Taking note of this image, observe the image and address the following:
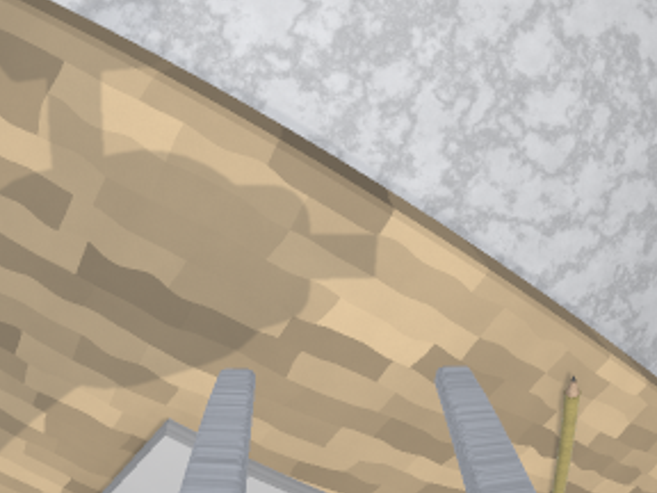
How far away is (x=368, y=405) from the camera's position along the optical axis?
184 millimetres

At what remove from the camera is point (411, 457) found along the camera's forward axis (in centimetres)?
20.0

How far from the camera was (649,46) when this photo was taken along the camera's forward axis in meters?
0.887

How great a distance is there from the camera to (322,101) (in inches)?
35.06

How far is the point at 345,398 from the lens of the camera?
0.594 feet

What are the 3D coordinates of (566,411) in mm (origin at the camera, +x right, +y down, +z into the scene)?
(107, 73, 192)

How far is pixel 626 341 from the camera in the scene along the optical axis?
1240 mm

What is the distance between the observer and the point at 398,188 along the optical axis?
38.52 inches

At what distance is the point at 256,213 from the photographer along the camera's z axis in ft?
0.480
